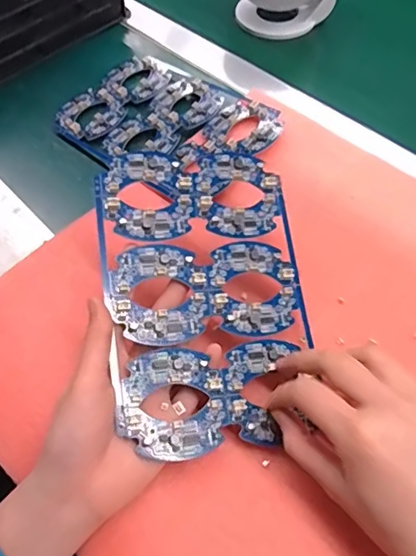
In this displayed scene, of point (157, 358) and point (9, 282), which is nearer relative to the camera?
point (157, 358)

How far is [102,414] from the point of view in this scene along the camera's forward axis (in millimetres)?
273

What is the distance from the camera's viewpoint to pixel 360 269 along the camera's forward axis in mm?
392

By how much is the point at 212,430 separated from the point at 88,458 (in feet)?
0.25

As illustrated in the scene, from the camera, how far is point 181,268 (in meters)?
0.33

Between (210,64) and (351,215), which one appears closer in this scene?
(351,215)

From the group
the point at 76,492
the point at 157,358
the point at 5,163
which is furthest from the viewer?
the point at 5,163

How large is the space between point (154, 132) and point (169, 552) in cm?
35.2

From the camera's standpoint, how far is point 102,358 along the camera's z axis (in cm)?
28.6

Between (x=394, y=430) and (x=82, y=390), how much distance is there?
6.40 inches

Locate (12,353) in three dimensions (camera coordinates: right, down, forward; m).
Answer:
(-0.144, 0.055, 0.348)

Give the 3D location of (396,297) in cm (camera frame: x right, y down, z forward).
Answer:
(13.8, 1.5, 37.7)

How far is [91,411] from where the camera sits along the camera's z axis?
27.0 cm

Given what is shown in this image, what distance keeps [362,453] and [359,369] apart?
1.78 inches

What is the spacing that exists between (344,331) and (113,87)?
13.26 inches

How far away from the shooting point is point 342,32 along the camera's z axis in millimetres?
680

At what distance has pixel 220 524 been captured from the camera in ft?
0.96

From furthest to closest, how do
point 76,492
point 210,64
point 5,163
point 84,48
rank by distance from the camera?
1. point 210,64
2. point 84,48
3. point 5,163
4. point 76,492

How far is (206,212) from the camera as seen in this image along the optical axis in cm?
35.0

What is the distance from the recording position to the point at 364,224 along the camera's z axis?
0.41 m

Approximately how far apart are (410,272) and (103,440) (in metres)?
0.26

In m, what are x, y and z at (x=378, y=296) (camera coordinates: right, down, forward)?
(0.125, 0.014, 0.378)

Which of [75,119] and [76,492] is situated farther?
[75,119]
